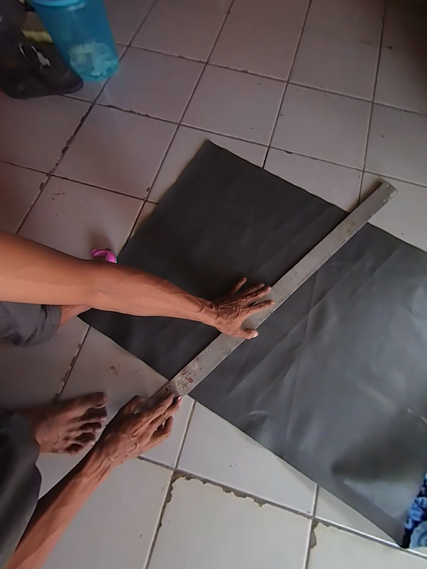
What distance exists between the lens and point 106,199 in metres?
0.61

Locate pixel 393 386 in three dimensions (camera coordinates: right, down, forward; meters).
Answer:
(0.420, 0.238, 0.499)

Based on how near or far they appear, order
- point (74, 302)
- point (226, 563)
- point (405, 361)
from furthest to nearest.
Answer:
point (405, 361) > point (226, 563) > point (74, 302)

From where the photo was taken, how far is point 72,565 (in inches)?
16.86

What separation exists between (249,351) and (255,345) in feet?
0.07

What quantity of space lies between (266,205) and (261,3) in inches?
35.64

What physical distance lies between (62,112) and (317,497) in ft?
4.17

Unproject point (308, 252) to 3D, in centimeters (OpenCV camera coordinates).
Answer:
(25.7, -8.6, 57.8)

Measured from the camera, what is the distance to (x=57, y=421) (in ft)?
1.43

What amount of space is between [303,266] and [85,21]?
3.153 ft

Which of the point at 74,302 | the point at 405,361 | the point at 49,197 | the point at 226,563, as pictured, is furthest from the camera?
the point at 49,197

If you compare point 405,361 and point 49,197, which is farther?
point 49,197

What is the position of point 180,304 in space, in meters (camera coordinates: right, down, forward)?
(-0.063, 0.038, 0.401)

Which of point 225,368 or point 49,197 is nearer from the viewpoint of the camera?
point 225,368

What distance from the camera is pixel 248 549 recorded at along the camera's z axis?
1.354 ft

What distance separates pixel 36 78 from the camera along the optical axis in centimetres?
65.9

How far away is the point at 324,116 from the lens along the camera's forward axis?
0.69m

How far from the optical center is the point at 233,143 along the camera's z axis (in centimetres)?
65.6

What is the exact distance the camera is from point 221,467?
17.78 inches

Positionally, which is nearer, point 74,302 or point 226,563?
point 74,302

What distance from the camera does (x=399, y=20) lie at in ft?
2.45

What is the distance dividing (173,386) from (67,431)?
0.755 ft

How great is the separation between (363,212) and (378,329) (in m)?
0.33
